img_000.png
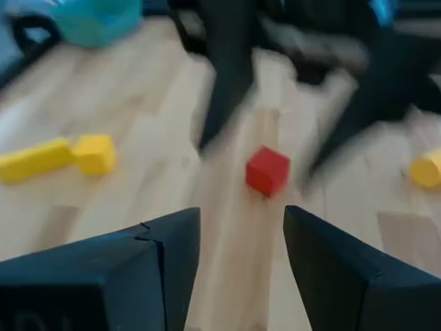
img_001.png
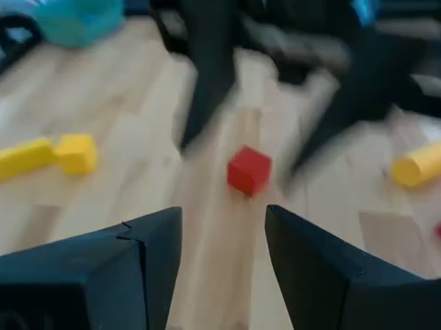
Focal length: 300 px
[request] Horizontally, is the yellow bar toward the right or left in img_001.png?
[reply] left
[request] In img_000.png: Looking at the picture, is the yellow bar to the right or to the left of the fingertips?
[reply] left
